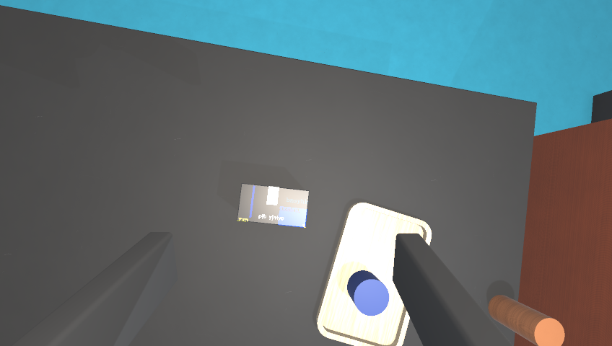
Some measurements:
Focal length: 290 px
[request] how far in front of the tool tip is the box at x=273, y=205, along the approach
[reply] Moving straight along its axis, the tool tip reaches the level of the box at x=273, y=205 after 0.198 meters.
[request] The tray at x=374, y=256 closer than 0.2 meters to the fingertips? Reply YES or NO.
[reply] NO
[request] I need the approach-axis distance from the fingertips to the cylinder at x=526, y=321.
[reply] In the gripper's forward direction, the gap from the tips to the cylinder at x=526, y=321 measures 0.183 meters.
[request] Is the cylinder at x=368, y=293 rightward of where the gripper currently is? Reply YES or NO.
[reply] YES
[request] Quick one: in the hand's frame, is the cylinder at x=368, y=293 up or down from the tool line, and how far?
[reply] To bring the jaws onto the cylinder at x=368, y=293 vertically in the wrist view, the gripper should travel 0.161 meters down.
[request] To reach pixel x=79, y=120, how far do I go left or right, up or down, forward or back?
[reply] The three-part move needed to put the fingertips on pixel x=79, y=120 is 0.292 meters left, 0.040 meters up and 0.273 meters forward.
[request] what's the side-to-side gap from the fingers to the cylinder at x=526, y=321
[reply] The sideways correction needed to align the end effector with the cylinder at x=526, y=321 is 0.265 meters right.
